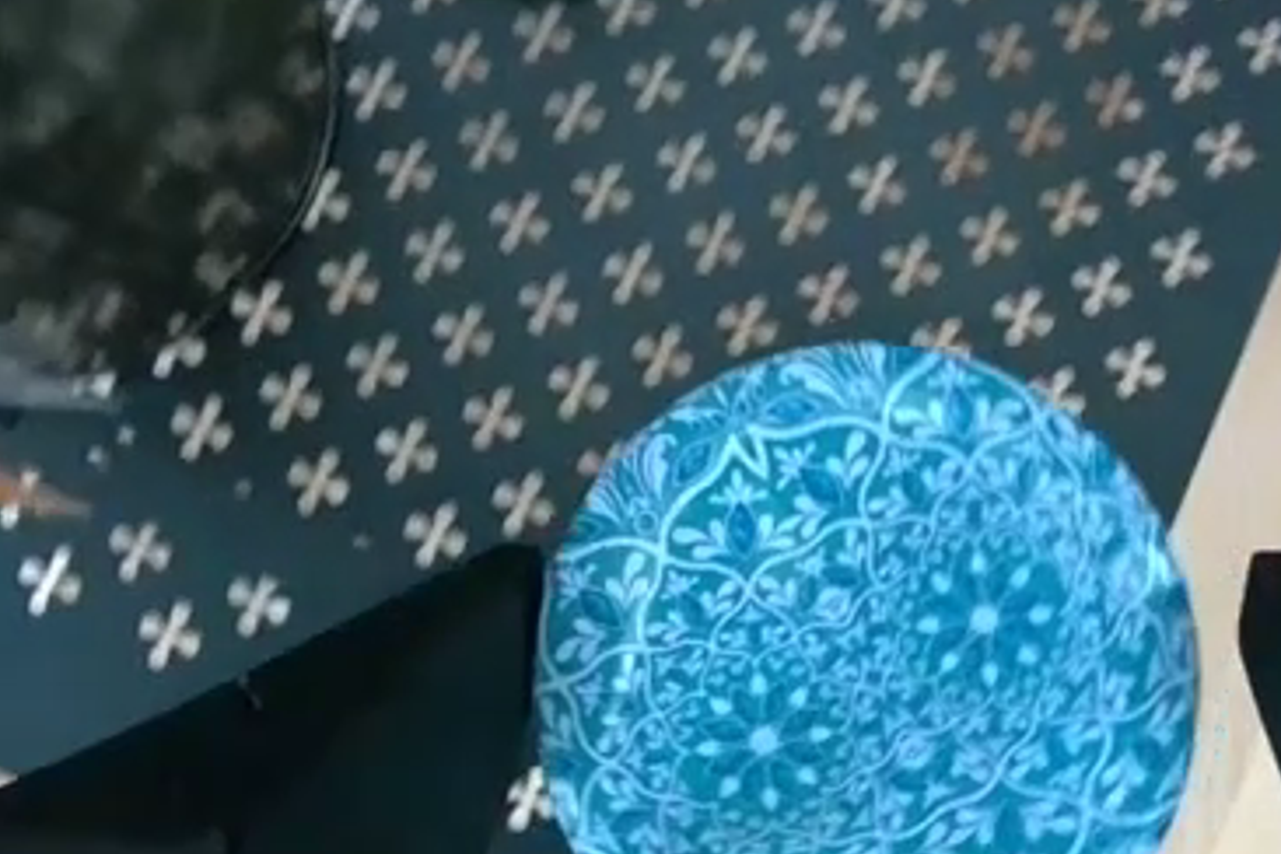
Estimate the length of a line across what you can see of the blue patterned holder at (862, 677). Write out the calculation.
Physical size ≈ 5.8 cm
Edges: (537, 680), (1195, 680)
Apparent size = 1195 − 537 = 658 px
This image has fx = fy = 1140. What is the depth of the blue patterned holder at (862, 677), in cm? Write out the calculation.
Depth = focal length × physical size ÷ apparent size = 1140 × 5.8 ÷ 658 = 10.0 cm
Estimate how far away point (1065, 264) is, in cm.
14.9
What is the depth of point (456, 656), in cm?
8.5
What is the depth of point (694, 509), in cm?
10.0
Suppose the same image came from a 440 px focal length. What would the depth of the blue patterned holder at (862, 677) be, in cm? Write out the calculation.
Depth = focal length × physical size ÷ apparent size = 440 × 5.8 ÷ 658 = 3.9 cm
